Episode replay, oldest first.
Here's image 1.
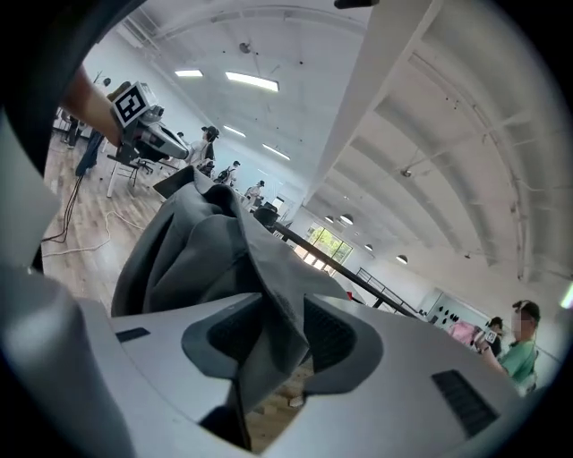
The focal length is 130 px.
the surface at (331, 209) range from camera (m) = 6.61
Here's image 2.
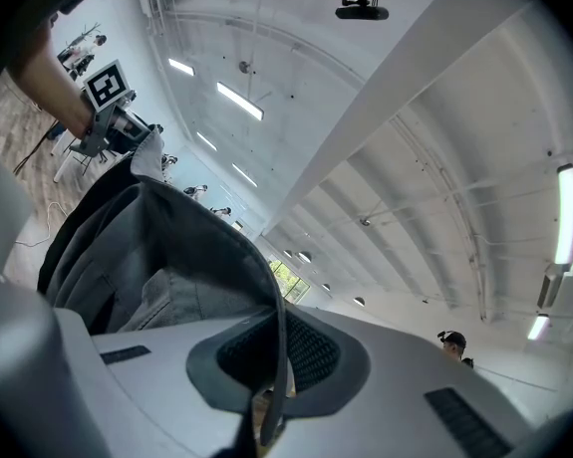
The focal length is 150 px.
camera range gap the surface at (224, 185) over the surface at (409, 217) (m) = 3.81
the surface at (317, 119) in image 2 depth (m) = 2.38
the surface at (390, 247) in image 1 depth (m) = 5.91
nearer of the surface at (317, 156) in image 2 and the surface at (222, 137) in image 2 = surface at (317, 156) in image 2
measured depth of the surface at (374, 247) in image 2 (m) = 4.32
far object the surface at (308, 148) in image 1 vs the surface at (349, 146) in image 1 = surface at (308, 148) in image 1
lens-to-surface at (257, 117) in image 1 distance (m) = 4.00
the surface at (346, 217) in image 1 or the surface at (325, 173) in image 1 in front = surface at (325, 173) in image 1
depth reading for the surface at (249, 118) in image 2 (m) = 3.44
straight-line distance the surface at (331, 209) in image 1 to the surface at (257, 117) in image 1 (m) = 5.25
